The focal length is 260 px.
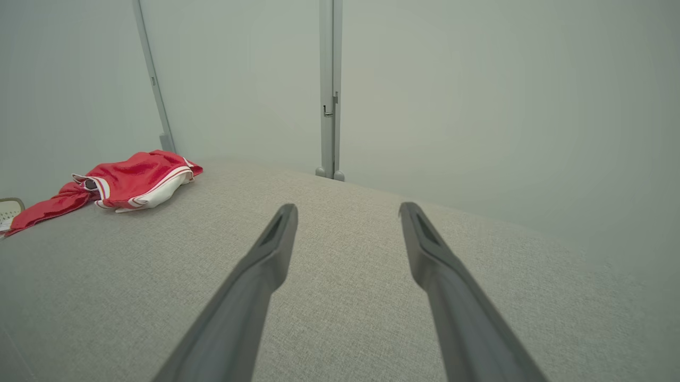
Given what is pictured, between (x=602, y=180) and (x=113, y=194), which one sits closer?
(x=113, y=194)

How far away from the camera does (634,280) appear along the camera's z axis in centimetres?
29.9

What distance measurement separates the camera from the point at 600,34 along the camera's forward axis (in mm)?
452

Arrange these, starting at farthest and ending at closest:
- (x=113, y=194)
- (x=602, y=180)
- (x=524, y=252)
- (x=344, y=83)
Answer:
(x=344, y=83), (x=602, y=180), (x=113, y=194), (x=524, y=252)

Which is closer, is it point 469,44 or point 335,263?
point 335,263

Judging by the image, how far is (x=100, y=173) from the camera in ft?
1.529

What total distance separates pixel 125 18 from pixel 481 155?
1.412 meters

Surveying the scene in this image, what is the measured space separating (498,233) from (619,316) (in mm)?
151

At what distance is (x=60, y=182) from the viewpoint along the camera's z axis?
0.997m

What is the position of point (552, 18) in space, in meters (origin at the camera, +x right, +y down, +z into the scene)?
(0.403, -0.326, 0.477)

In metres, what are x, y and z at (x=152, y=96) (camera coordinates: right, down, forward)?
(-0.865, -0.434, 1.193)

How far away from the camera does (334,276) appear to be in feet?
0.920

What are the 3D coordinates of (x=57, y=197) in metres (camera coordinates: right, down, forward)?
(-0.506, 0.012, 0.450)

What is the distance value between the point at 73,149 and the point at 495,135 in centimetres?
148.3

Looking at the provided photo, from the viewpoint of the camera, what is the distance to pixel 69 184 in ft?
1.544

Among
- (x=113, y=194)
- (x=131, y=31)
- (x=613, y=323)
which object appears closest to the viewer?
(x=613, y=323)

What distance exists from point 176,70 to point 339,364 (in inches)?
50.10

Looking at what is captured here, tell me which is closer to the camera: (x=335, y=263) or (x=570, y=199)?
(x=335, y=263)

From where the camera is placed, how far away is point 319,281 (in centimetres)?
27.4

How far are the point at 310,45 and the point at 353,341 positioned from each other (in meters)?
0.759

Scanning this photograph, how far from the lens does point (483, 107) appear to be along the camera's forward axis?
0.596 m

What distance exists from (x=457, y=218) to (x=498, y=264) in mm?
107

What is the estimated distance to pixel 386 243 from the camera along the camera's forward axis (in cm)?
33.5
